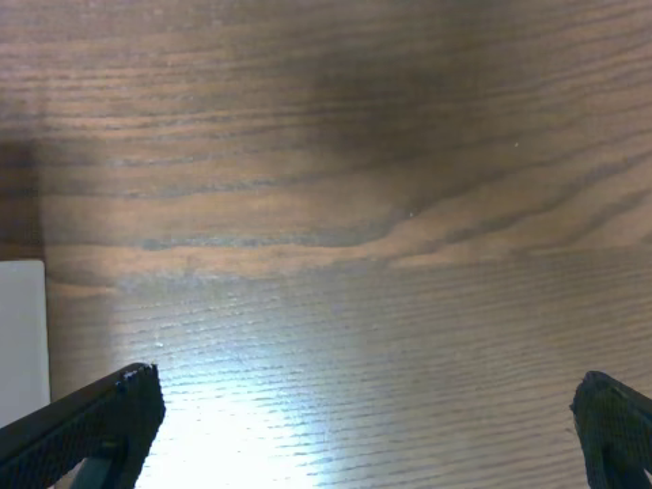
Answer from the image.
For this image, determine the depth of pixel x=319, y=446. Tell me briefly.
Depth: 22.7 cm.

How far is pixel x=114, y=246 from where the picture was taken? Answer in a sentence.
I'd estimate 22.8 cm.

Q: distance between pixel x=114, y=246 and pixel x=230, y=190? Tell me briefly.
Best guess: 6.3 cm.

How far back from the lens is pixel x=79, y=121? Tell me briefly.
22.9 cm from the camera.

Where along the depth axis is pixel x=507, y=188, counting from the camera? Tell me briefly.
Around 22.8 cm.

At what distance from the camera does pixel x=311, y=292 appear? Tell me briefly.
22.8 cm or so.

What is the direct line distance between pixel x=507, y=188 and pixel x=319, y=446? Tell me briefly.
Roughly 16.7 cm.

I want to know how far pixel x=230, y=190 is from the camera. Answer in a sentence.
It's roughly 22.9 cm from the lens.

